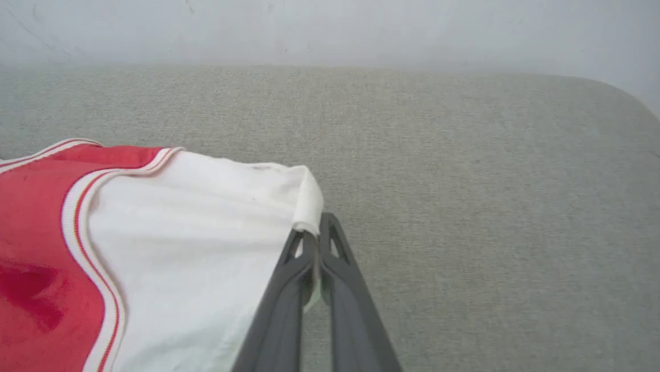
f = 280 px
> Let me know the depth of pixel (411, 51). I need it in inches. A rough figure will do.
Roughly 16 inches
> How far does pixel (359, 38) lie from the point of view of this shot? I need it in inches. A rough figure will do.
Roughly 15 inches
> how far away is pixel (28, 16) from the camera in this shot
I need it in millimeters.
Roughly 353 millimeters
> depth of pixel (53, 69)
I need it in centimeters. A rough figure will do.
Roughly 30 centimeters
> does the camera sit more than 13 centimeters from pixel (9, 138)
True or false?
True
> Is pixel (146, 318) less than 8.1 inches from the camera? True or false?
True
